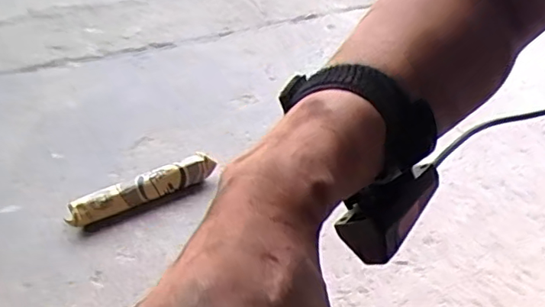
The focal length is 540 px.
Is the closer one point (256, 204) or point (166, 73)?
point (256, 204)

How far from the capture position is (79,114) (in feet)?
2.457

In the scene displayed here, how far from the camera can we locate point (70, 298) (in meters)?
0.497

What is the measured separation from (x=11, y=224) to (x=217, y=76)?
14.09 inches

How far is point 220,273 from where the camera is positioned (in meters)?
0.204

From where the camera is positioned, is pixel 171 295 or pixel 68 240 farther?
pixel 68 240

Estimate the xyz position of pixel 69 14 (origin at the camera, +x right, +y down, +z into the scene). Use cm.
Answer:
(-37.3, -25.6, 99.2)

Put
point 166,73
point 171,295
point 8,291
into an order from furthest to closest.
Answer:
1. point 166,73
2. point 8,291
3. point 171,295

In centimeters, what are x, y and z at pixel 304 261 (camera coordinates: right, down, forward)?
(1.2, 4.2, 21.2)

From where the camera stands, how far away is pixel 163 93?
0.790 m

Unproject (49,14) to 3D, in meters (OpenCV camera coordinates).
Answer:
(-0.410, -0.255, 0.994)

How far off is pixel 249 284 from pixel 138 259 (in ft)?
1.184

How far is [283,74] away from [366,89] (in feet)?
1.873

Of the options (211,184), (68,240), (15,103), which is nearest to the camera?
(68,240)

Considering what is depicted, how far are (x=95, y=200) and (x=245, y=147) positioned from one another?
0.205m

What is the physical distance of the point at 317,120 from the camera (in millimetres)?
245

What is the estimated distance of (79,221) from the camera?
0.560m

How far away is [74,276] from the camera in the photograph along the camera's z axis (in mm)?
521

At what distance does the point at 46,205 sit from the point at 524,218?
51.7 centimetres

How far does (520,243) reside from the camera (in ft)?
1.774

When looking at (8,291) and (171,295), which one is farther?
(8,291)

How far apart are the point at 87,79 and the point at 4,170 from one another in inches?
8.86

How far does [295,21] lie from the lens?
0.965m
